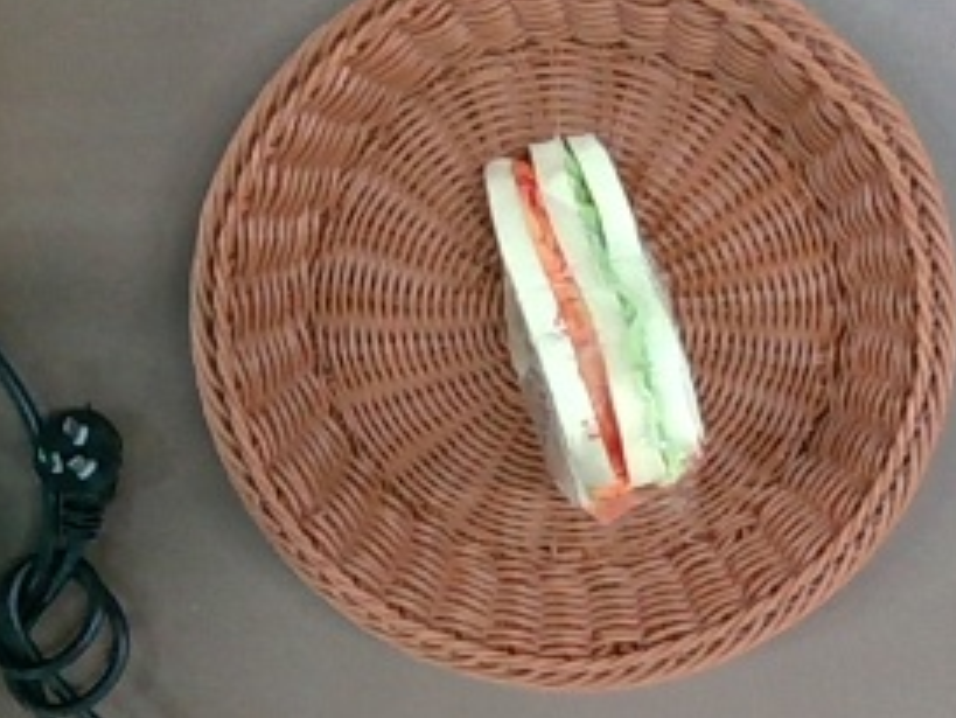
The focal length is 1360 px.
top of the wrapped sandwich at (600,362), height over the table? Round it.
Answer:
About 5 inches.
